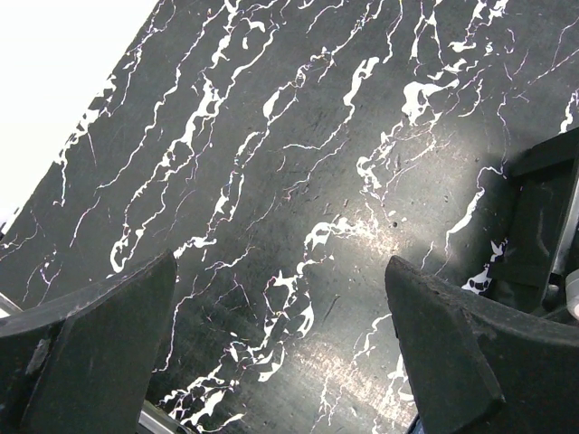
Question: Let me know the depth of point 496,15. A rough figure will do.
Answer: About 12 in.

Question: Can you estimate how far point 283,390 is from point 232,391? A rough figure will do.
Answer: About 2 in.

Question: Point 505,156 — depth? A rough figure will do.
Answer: About 12 in.

